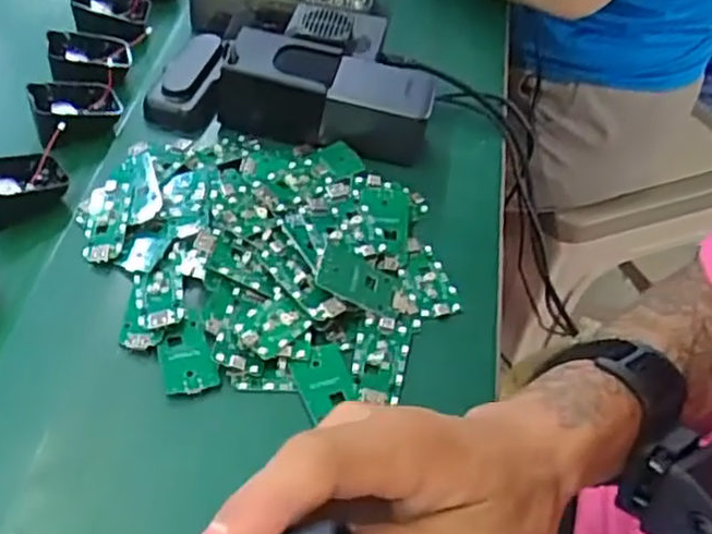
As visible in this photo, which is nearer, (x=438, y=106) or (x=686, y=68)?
(x=438, y=106)

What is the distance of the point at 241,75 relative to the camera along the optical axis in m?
0.55

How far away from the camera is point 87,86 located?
577mm

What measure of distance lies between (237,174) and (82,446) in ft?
0.73

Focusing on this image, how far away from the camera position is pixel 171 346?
443 mm

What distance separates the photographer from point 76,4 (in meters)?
0.64

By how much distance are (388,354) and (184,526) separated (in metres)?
0.16

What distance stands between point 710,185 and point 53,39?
798 millimetres

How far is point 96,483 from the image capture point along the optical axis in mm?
383

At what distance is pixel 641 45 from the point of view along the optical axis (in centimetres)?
81.0

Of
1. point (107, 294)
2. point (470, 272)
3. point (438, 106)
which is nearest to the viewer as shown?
point (107, 294)

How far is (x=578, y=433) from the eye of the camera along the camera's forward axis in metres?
0.30

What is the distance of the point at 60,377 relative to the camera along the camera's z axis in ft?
1.35

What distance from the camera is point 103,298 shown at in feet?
1.50

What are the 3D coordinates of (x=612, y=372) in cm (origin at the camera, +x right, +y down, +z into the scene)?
(10.8, 4.6, 34.3)

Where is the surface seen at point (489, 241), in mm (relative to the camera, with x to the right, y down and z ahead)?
(90, -17, 545)

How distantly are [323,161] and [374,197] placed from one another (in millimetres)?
49

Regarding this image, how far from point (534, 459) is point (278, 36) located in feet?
1.33

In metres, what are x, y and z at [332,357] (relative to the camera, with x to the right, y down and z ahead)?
(-0.016, 0.056, 0.455)

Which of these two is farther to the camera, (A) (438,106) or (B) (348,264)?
(A) (438,106)

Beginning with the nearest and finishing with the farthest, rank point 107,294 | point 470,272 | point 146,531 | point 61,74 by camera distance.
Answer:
point 146,531 < point 107,294 < point 470,272 < point 61,74

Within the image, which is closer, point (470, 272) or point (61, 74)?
point (470, 272)

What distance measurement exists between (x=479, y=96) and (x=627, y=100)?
0.893 feet
